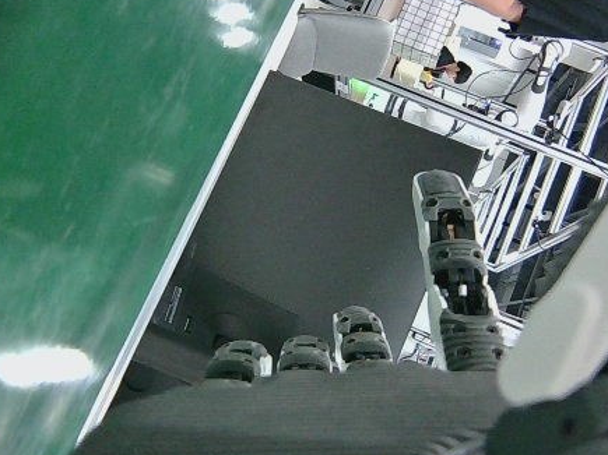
Is the surface at x=540, y=370 more distant from the camera than 13 centimeters?
A. Yes
B. No
B
Is the surface at x=598, y=313 more distant from the camera than 3.4 centimeters?
A. No
B. Yes
B
Is the surface at x=27, y=28 more distant from the camera than 20 centimeters?
A. No
B. Yes
A
